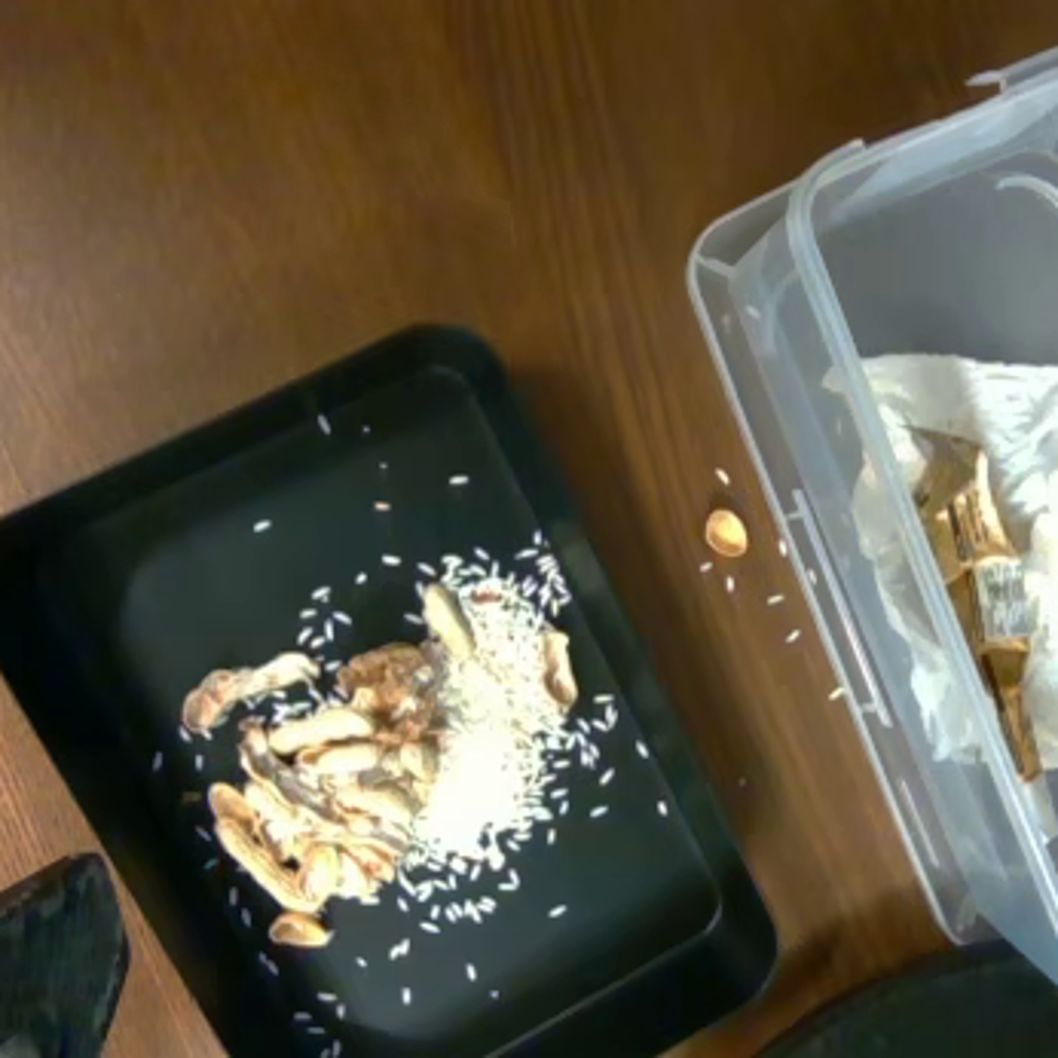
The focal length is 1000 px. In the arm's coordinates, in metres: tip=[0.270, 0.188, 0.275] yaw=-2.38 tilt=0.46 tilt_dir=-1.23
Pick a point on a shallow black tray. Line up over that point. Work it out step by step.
Shallow black tray: at (129, 582)
Where the gripper would land: (459, 616)
Gap right in the image ≈ -0.116 m
Gap up in the image ≈ 0.013 m
Image right, in the arm's axes = (cos(yaw), sin(yaw)) = (cos(-2.38), sin(-2.38)) = (-0.724, -0.690)
Image up, in the arm's axes = (-sin(yaw), cos(yaw)) = (0.690, -0.724)
Move = gap right × image right + gap up × image up = -0.116 × (-0.724, -0.690) + 0.013 × (0.690, -0.724) = (0.093, 0.071) m
New position = tip + move = (0.270, 0.188) + (0.093, 0.071) = (0.363, 0.259) m
Distance to move = √(0.093² + 0.071²) = 0.117 m
Already lined up (within 0.02 m)? 0.117 ≥ 0.02, so no
